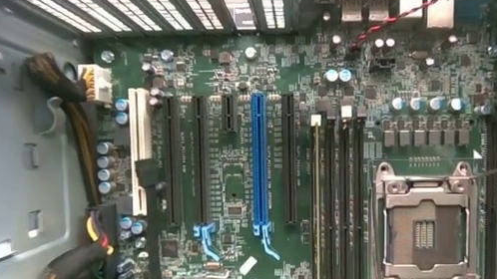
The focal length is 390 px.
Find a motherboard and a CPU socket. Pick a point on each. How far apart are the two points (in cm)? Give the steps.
Motherboard: at (321, 155), depth ≈ 27.8 cm
CPU socket: at (423, 218), depth ≈ 27.9 cm
Offset across the image ≈ 8.5 cm
Depth offset = 27.9 - 27.8 = 0.1 cm
Straight-line distance = √(offset across the image² + depth offset²) = √(8.5² + 0.1²) = 8.5 cm
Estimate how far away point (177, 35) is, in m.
0.272
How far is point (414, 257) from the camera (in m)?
0.281
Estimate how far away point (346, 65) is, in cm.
27.6
